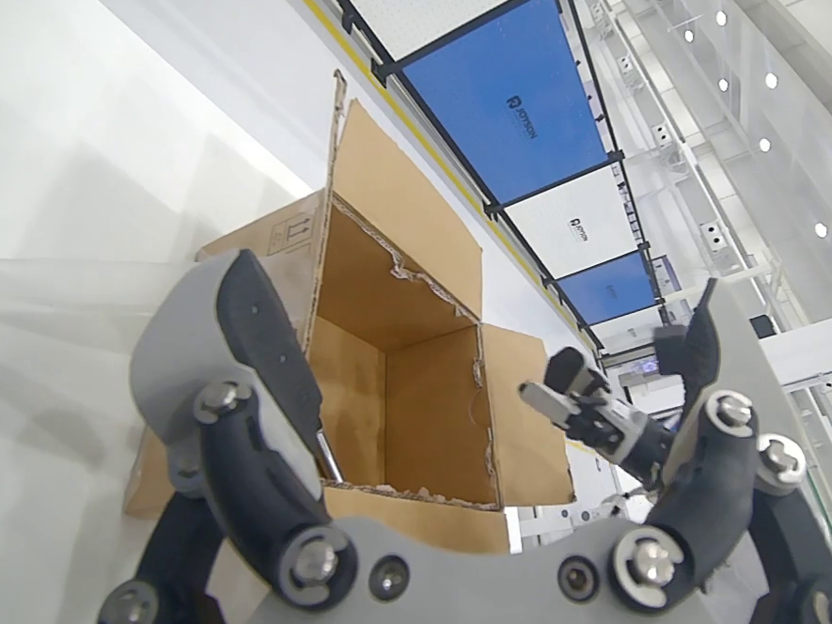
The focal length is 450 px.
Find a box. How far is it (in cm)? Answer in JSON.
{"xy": [376, 273], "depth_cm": 48.8}
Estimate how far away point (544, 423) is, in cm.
58.4
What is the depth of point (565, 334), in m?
4.803
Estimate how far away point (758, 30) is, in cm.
585.9
